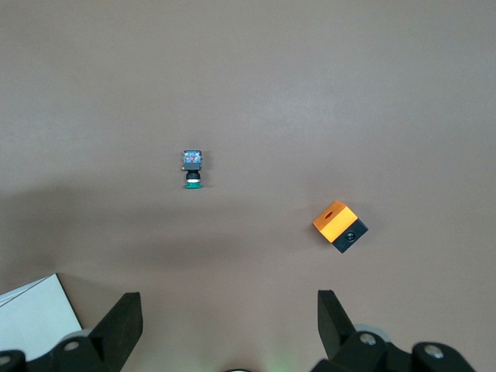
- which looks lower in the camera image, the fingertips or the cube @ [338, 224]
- The fingertips.
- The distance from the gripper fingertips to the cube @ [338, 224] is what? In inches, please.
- Around 18 in.
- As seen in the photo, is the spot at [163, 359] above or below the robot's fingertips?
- Below.
